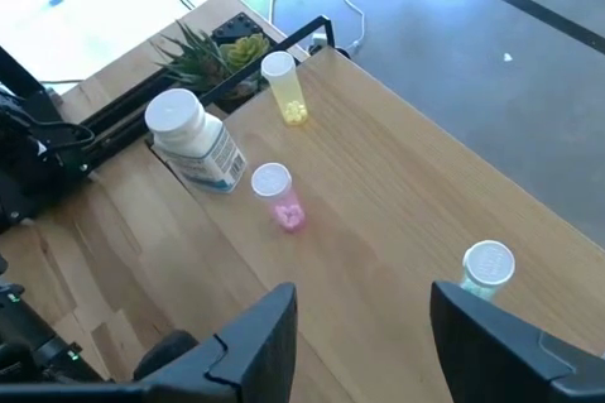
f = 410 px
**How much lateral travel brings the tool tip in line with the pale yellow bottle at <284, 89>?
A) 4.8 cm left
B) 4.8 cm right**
A) 4.8 cm left

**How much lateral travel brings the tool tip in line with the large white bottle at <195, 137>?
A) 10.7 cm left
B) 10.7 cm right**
A) 10.7 cm left

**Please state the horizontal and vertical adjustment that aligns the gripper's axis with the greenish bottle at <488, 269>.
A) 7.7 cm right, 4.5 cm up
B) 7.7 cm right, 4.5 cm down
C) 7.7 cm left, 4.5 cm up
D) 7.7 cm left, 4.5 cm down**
B) 7.7 cm right, 4.5 cm down

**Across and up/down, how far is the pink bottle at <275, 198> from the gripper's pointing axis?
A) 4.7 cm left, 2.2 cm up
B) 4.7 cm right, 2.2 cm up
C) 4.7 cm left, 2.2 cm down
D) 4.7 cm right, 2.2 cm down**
C) 4.7 cm left, 2.2 cm down

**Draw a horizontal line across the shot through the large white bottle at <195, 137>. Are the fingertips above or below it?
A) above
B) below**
B) below

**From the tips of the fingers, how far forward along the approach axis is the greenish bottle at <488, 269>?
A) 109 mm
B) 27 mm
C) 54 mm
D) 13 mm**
A) 109 mm

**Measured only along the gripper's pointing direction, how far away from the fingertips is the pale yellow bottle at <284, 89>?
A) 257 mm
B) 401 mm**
A) 257 mm

